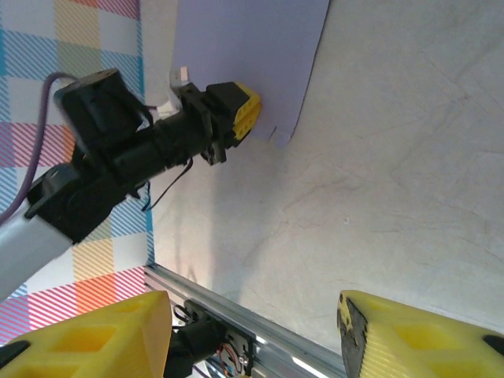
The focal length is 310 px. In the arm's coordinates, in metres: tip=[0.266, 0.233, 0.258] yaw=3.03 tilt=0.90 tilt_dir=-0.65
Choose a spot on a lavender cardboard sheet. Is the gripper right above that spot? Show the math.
Lavender cardboard sheet: pixel (260, 43)
Where the gripper would land: (469, 220)
Error right in the picture ≈ -0.240 m
Error up in the picture ≈ 0.220 m
Picture right, in the arm's axes = (cos(yaw), sin(yaw)) = (cos(3.03), sin(3.03)) = (-0.994, 0.111)
Picture up, in the arm's axes = (-sin(yaw), cos(yaw)) = (-0.111, -0.994)
Move = error right × picture right + error up × picture up = -0.240 × (-0.994, 0.111) + 0.220 × (-0.111, -0.994) = (0.214, -0.245) m
Goal = tip + move = (0.266, 0.233) + (0.214, -0.245) = (0.480, -0.012) m
Length of the move = √(0.214² + (-0.245)²) = 0.325 m
Lined up (within 0.02 m)? 0.325 ≥ 0.02, so no
